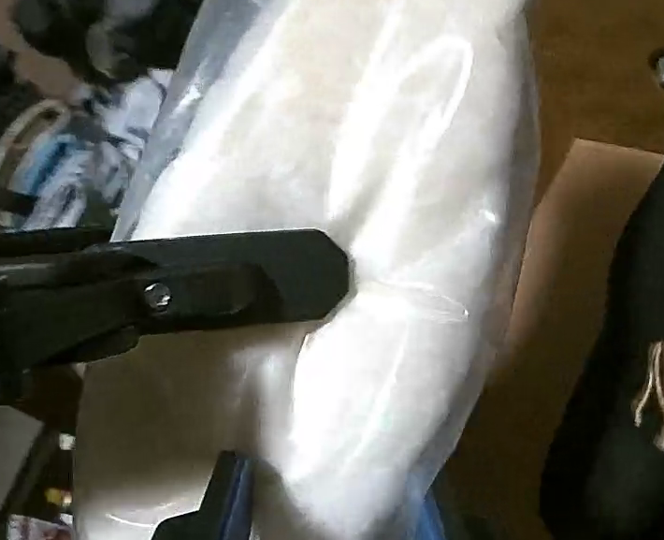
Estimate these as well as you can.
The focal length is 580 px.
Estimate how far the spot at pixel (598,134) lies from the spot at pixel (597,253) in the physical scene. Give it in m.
about 0.091 meters
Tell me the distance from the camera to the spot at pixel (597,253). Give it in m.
about 0.340 meters
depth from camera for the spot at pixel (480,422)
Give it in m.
about 0.337 meters
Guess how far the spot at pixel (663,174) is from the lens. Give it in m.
about 0.238 meters
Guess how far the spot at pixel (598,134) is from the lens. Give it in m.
about 0.367 meters
